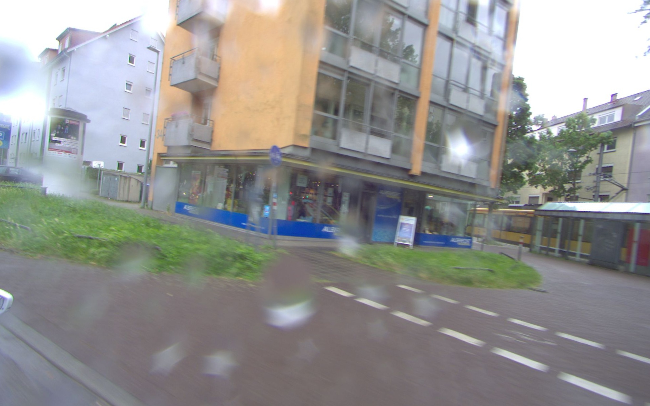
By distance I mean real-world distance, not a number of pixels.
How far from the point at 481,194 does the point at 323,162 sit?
26.7 ft

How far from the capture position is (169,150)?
15678 millimetres

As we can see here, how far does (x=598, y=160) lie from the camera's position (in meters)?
34.4

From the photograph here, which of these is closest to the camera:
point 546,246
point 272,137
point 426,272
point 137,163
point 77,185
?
point 426,272

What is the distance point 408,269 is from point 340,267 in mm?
1912

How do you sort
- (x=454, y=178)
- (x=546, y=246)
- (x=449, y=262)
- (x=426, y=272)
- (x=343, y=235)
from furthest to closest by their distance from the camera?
(x=546, y=246) > (x=454, y=178) > (x=343, y=235) > (x=449, y=262) > (x=426, y=272)

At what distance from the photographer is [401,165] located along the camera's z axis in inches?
511

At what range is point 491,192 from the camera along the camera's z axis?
1579 cm

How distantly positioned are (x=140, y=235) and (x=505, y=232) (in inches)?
1072

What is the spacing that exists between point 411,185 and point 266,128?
5970 millimetres

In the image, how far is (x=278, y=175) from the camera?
11703mm

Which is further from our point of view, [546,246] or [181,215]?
[546,246]

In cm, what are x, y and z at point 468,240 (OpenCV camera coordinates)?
(711, 138, 1677)

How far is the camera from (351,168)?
38.3 feet

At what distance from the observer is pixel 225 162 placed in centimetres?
1303

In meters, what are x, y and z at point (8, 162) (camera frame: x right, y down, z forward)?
(-51.61, -7.79, 54.23)

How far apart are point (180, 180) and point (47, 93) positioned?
35082 mm

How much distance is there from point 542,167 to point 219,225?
113ft

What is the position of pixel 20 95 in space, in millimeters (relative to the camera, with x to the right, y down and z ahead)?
(-46142, -16865, 50406)

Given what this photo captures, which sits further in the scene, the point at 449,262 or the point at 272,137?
the point at 272,137

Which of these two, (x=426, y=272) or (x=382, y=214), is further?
(x=382, y=214)

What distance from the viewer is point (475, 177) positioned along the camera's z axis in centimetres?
1513

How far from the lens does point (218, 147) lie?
48.0ft
